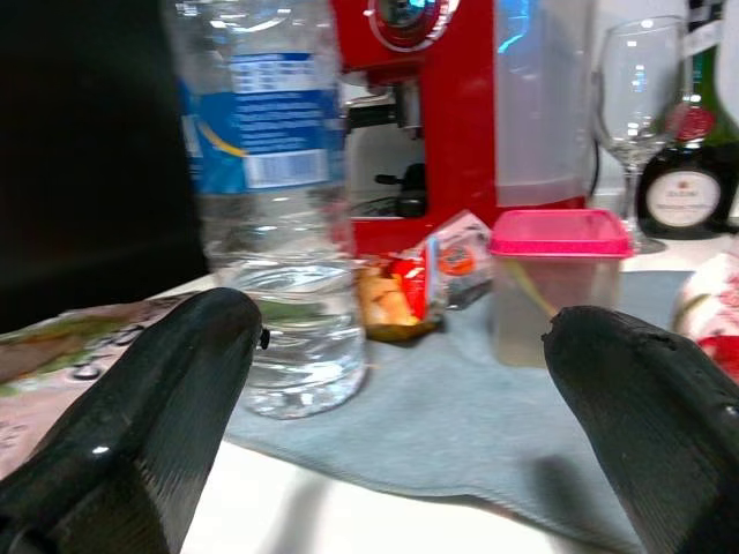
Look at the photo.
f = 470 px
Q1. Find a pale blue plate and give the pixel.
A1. I don't see any pale blue plate in this image.

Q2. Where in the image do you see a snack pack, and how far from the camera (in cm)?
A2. (410,277), 25.1 centimetres

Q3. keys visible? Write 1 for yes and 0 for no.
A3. 0

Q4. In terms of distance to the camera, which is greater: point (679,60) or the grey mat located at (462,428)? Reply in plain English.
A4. Point (679,60) sits farther back.

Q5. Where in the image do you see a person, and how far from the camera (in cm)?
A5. I'd need a view that shows the person, and this one doesn't.

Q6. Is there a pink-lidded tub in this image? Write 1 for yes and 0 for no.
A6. 1

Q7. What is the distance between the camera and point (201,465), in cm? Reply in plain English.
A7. 7.8 centimetres, roughly.

